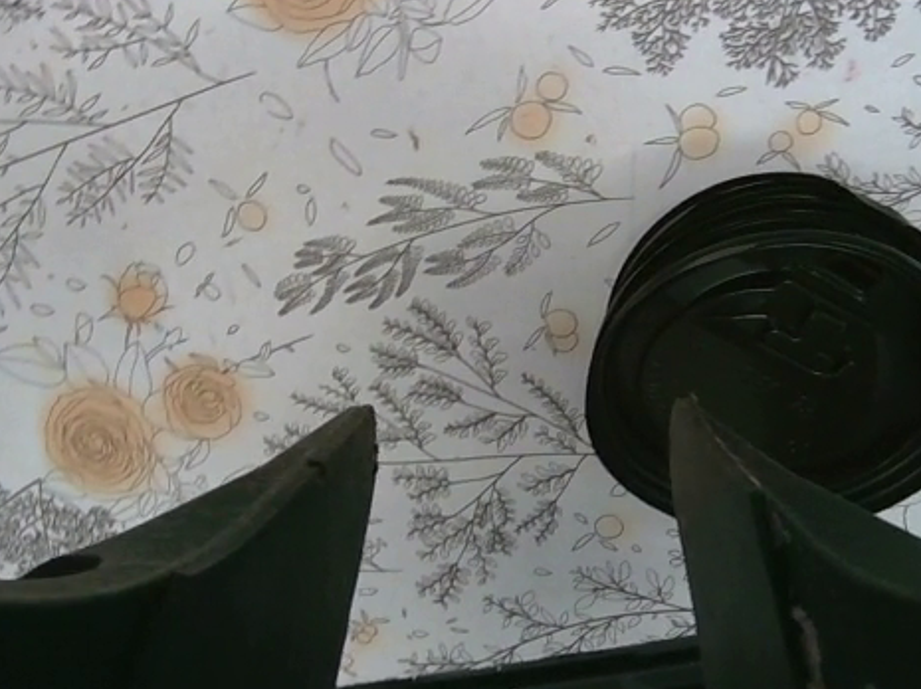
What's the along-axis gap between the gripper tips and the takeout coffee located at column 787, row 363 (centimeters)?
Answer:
3
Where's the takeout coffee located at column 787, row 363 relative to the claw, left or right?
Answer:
right
